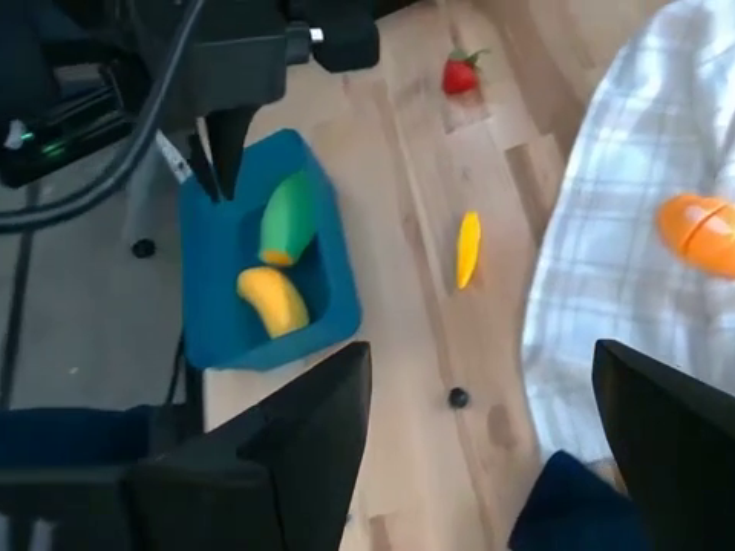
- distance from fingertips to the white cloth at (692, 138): 34.6 centimetres
